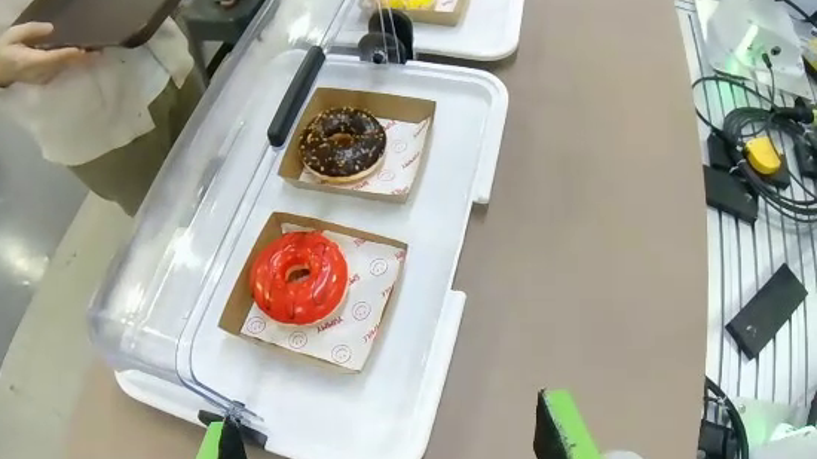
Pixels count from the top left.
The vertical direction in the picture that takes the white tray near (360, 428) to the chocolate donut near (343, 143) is up.
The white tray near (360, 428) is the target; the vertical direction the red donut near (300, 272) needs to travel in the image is down.
